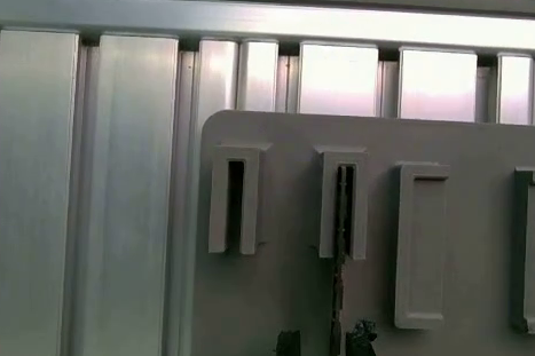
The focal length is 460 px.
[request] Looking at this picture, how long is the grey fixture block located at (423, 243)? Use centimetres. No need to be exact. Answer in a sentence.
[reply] Along its longest axis, the grey fixture block located at (423, 243) measures 6cm.
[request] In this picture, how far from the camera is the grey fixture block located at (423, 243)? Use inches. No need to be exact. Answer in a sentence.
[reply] Looking through the camera, the grey fixture block located at (423, 243) is about 6in away.
